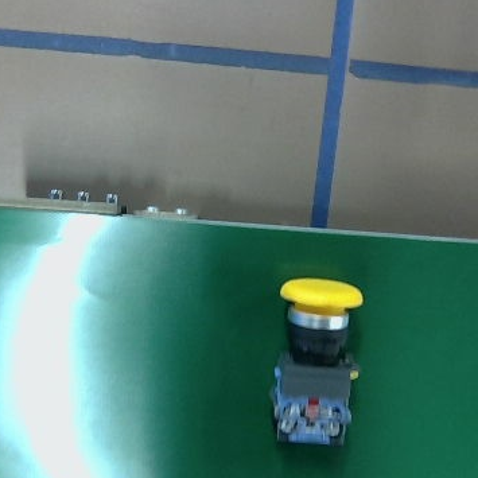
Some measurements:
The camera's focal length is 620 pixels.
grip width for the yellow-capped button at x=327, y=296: 1.9 cm
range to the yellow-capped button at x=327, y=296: 30.8 cm
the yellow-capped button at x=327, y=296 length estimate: 4.2 cm
